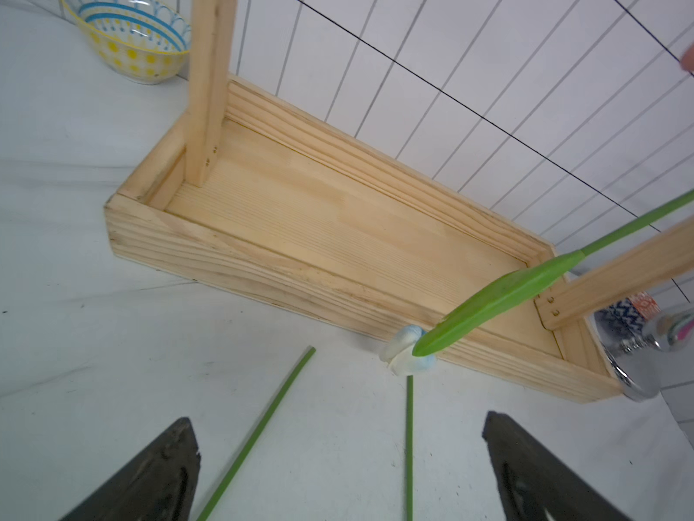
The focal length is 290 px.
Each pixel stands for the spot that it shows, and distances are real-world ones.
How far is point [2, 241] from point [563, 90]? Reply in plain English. About 59.1 centimetres.
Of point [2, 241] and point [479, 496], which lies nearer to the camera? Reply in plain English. I'd say point [2, 241].
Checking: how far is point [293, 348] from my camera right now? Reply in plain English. Maybe 24.8 centimetres.
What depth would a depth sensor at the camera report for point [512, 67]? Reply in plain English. I'd say 37.7 centimetres.
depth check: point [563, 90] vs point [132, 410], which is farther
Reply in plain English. Point [563, 90] is more distant.
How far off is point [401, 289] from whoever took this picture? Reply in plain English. I'd estimate 33.8 centimetres.
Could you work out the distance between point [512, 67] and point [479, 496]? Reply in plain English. Roughly 44.6 centimetres in a straight line.
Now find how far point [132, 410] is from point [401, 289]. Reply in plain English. My estimate is 26.1 centimetres.
